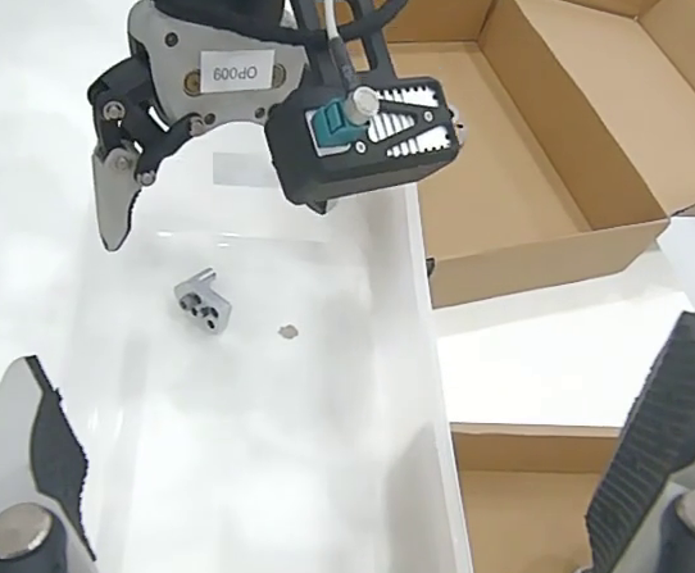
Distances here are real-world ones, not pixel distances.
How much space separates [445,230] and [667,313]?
198mm

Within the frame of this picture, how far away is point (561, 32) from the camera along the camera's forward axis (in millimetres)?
600

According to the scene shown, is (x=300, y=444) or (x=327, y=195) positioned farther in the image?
(x=300, y=444)

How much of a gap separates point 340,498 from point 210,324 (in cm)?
14.3

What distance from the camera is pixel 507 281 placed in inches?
18.43

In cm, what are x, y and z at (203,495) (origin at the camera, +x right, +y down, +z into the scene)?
(-8.6, 12.5, 36.4)

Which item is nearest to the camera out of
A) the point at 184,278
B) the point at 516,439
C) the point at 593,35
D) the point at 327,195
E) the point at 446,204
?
the point at 327,195

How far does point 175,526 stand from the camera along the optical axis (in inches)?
13.89

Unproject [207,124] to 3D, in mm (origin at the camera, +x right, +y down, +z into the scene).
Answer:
(-69, -75, 295)

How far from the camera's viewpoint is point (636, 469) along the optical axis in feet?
0.286

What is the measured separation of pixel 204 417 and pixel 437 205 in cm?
25.4

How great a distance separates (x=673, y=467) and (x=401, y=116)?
0.175 m

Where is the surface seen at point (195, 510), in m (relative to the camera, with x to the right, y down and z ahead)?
(-0.090, 0.132, 0.359)

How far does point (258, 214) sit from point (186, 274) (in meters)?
0.074

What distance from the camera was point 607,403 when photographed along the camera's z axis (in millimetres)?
440

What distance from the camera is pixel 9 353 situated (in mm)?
387

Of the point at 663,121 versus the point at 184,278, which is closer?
the point at 184,278

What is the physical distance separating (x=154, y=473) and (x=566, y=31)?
55.1cm

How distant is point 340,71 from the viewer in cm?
22.2

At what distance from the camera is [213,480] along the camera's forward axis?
37.0 centimetres

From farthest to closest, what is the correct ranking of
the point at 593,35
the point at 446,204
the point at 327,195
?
the point at 593,35 → the point at 446,204 → the point at 327,195

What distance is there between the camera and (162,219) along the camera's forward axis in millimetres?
460

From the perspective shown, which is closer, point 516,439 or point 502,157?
point 516,439
